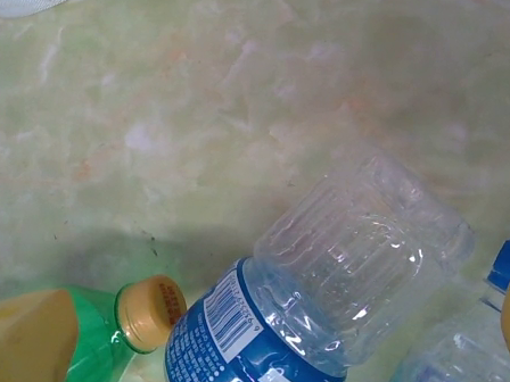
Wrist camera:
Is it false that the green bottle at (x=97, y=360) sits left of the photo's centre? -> no
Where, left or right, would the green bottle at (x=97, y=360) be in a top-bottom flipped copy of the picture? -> left
